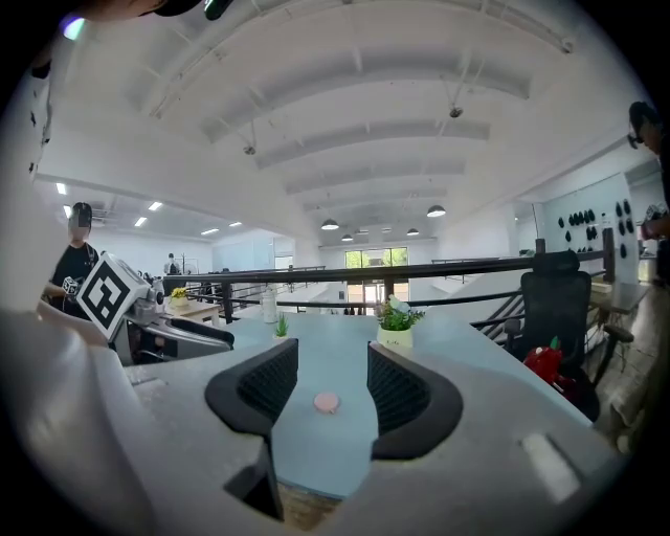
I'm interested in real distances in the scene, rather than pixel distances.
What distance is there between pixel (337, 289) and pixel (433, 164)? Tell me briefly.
Around 19.3 feet, point to point.
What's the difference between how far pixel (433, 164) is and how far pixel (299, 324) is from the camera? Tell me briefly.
About 8.5 feet.
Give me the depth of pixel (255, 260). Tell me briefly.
19.4 feet, roughly.
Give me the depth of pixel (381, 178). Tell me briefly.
About 13.4 feet.
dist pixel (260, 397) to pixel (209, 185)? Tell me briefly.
Approximately 12.8 feet.
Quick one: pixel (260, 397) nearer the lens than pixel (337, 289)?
Yes
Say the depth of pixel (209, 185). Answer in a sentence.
I'd say 8.5 feet.
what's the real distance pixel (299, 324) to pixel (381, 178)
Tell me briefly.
Estimated: 15.1 feet.
